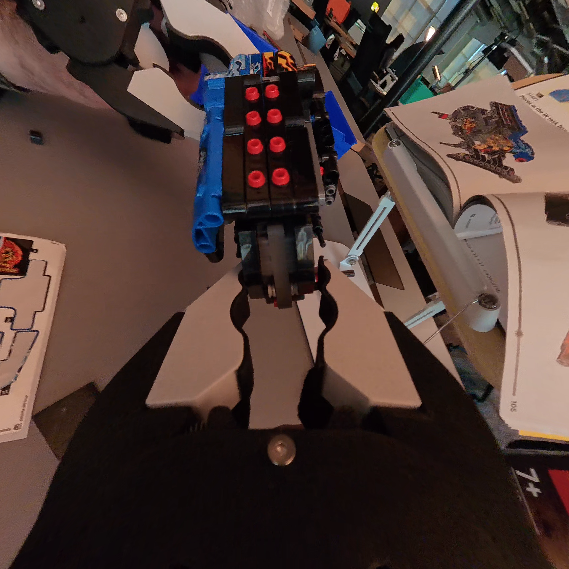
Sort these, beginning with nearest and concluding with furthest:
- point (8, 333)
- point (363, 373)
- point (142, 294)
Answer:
point (363, 373)
point (8, 333)
point (142, 294)

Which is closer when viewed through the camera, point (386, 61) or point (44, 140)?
point (44, 140)

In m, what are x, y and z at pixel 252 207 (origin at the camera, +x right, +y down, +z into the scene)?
(-0.012, -0.029, 0.088)

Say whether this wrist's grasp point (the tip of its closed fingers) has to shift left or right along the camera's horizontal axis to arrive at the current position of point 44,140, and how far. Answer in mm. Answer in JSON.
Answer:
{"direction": "left", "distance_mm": 242}

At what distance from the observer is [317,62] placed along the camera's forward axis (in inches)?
41.01

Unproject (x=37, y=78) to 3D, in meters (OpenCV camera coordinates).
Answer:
(-0.203, -0.169, 0.196)

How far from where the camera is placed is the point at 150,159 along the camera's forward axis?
0.302 m

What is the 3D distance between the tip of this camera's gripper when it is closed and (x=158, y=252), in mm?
162

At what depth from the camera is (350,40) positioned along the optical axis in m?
3.806

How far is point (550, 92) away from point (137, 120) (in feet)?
1.357

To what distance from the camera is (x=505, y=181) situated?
188 millimetres

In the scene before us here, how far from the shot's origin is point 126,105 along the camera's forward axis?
16.6cm

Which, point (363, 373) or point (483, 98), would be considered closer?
point (363, 373)

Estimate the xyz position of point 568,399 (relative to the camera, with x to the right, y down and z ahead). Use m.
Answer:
(0.140, 0.057, 0.118)

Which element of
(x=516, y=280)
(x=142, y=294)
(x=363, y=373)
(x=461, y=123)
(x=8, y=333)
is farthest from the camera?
(x=461, y=123)

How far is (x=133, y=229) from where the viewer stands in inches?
9.61

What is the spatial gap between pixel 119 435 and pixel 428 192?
26.0 cm

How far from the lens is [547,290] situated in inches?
4.87

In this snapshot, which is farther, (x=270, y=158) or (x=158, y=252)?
(x=158, y=252)

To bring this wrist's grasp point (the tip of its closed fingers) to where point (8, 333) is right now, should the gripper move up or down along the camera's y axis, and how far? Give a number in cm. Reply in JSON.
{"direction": "down", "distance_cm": 4.8}

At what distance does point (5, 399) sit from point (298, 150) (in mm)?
220

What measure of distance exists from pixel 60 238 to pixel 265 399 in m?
0.231

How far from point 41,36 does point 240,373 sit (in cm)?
23.7

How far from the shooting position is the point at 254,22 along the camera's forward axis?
0.599 m

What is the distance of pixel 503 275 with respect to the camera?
180 millimetres

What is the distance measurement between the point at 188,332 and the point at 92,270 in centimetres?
18.4

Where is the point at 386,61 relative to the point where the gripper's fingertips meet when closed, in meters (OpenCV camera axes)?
(1.447, -3.164, 3.251)
